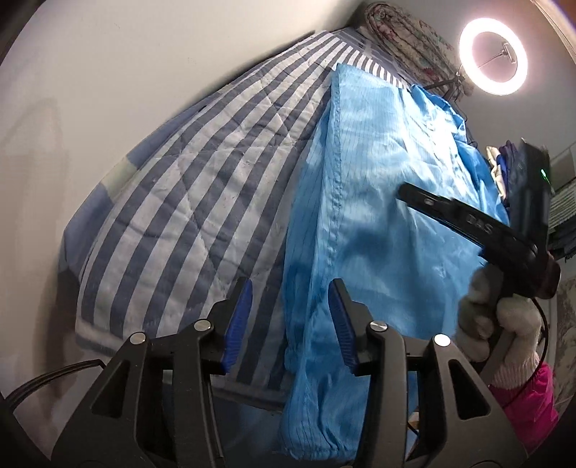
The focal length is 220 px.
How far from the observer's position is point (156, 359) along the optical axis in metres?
0.061

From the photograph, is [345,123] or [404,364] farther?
[345,123]

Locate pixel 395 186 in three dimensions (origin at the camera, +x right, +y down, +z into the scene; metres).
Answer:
(0.117, -0.048, 0.221)

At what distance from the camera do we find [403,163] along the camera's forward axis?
247mm

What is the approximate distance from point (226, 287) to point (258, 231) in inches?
1.90

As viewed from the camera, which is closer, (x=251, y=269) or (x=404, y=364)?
(x=404, y=364)

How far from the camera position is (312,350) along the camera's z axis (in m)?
0.138

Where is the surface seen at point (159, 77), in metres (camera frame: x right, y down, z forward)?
(-0.107, -0.128, 0.129)

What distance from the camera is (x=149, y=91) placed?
13.1 centimetres

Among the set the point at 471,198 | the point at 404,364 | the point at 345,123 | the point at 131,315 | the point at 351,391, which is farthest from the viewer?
the point at 471,198

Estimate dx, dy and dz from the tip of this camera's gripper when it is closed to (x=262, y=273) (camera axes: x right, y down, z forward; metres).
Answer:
(-0.018, -0.004, 0.027)

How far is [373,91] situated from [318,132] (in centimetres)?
19.2

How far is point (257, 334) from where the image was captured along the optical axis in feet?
0.462

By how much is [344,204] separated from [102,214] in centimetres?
21.4

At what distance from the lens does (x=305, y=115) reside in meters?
0.242

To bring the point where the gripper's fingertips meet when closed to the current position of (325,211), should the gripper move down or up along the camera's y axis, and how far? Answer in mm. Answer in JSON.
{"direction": "up", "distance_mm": 50}

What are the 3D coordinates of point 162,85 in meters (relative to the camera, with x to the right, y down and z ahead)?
(-0.110, -0.127, 0.141)

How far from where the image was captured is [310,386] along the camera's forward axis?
0.425 feet

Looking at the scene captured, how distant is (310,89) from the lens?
0.273m

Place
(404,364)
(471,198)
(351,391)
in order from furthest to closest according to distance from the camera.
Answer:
(471,198) > (351,391) > (404,364)

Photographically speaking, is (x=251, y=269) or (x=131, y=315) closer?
(x=131, y=315)

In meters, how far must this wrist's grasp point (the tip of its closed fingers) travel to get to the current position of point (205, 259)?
0.060

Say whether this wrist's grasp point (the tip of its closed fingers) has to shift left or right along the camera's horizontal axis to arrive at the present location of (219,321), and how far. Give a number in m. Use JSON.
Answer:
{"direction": "left", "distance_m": 0.027}

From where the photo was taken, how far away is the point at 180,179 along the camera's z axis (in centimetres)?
15.5

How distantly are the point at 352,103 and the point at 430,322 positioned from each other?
0.970 ft

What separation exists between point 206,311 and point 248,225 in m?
0.070

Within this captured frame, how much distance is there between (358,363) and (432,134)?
0.507 m
